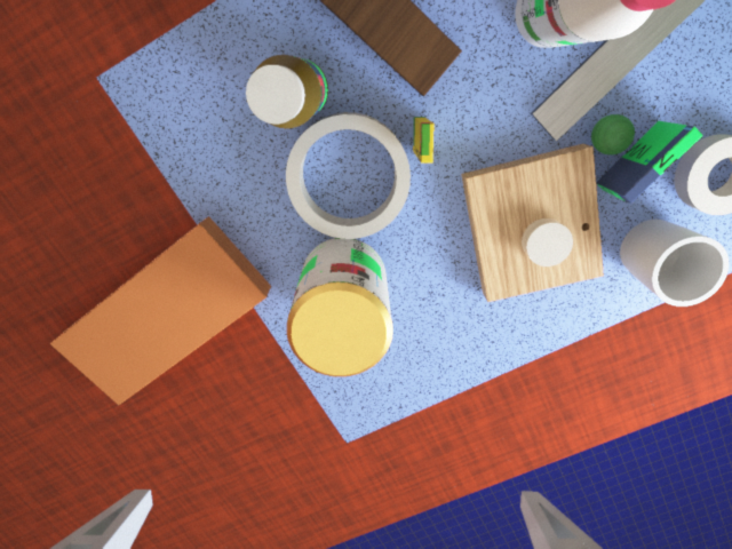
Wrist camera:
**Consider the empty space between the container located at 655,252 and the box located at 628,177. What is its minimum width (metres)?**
0.043

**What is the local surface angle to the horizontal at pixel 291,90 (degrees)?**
0

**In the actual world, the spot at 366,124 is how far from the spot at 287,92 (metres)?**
0.119

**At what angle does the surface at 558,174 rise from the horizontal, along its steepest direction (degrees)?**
0

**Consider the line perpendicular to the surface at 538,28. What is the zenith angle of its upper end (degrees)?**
90

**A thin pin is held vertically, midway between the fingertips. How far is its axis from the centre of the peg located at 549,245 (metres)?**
0.162

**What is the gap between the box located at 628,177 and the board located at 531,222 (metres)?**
0.007

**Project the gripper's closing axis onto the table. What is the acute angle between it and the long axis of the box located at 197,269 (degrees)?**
36

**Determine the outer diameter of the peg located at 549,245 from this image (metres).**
0.037

